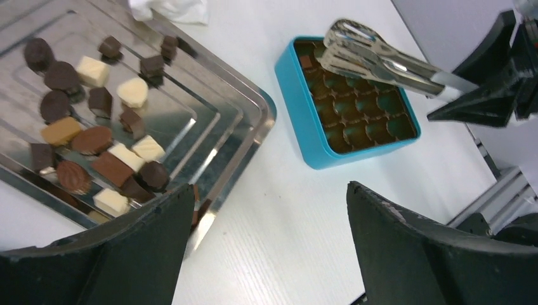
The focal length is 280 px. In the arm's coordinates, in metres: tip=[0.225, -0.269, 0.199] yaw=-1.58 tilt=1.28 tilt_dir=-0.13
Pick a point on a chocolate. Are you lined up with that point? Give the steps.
Chocolate: at (54, 108)
Spot straight below the gripper: (210, 226)
Gap right in the image ≈ -0.168 m
Gap up in the image ≈ 0.109 m
Image right, in the arm's axes = (cos(yaw), sin(yaw)) = (cos(-1.58), sin(-1.58)) = (-0.009, -1.000)
Image up, in the arm's axes = (-sin(yaw), cos(yaw)) = (1.000, -0.009)
Move = gap right × image right + gap up × image up = -0.168 × (-0.009, -1.000) + 0.109 × (1.000, -0.009) = (0.111, 0.167) m
New position = tip + move = (0.225, -0.269) + (0.111, 0.167) = (0.336, -0.102) m
Distance to move = √(0.111² + 0.167²) = 0.201 m
Lined up (within 0.02 m)? 0.201 ≥ 0.02, so no
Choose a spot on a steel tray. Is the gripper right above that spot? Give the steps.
Steel tray: at (208, 115)
Spot straight below the gripper: (210, 226)
Gap right in the image ≈ -0.012 m
Gap up in the image ≈ 0.139 m
Image right, in the arm's axes = (cos(yaw), sin(yaw)) = (cos(-1.58), sin(-1.58)) = (-0.009, -1.000)
Image up, in the arm's axes = (-sin(yaw), cos(yaw)) = (1.000, -0.009)
Move = gap right × image right + gap up × image up = -0.012 × (-0.009, -1.000) + 0.139 × (1.000, -0.009) = (0.139, 0.011) m
New position = tip + move = (0.225, -0.269) + (0.139, 0.011) = (0.364, -0.258) m
Distance to move = √(0.139² + 0.011²) = 0.139 m
Lined up (within 0.02 m)? 0.139 ≥ 0.02, so no
